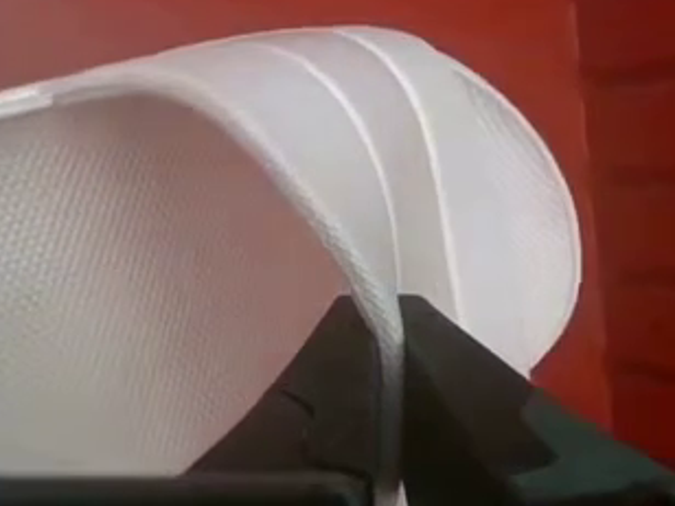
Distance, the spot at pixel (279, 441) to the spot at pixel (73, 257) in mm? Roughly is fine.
66 mm
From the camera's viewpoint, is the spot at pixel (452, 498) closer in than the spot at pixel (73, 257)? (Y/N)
Y
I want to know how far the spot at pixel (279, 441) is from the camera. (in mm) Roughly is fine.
64 mm
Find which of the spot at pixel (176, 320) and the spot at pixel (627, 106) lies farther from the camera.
The spot at pixel (627, 106)
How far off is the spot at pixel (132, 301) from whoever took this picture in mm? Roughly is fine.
122 mm
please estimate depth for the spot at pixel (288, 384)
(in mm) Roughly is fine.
75 mm
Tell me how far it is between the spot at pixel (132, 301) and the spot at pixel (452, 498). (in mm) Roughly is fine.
76 mm
